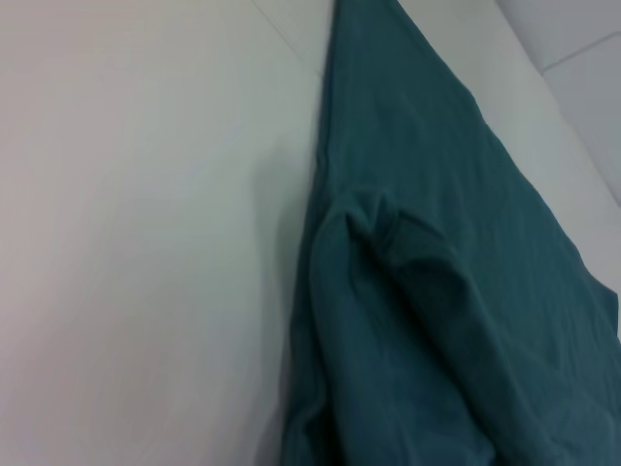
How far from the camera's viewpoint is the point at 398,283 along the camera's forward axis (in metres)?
0.29

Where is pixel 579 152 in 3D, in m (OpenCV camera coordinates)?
(0.420, -0.127, 0.910)

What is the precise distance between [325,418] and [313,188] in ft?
0.35

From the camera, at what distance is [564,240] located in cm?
62.1

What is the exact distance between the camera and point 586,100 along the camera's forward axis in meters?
0.92

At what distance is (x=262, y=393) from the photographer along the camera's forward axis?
20.4 centimetres

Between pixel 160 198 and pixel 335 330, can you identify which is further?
pixel 335 330

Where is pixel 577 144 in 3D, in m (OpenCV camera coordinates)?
(0.427, -0.144, 0.932)

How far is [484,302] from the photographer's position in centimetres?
38.9

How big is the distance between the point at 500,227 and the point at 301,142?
247mm

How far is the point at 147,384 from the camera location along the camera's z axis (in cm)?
17.0

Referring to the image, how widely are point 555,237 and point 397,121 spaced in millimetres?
295

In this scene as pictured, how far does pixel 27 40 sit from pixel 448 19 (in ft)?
1.61

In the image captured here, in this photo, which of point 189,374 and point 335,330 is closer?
point 189,374

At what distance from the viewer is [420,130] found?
41.0 centimetres

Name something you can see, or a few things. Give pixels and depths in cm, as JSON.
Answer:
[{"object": "shirt", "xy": [438, 320], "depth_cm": 28.9}]

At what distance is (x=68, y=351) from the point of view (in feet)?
0.51

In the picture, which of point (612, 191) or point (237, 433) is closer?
point (237, 433)
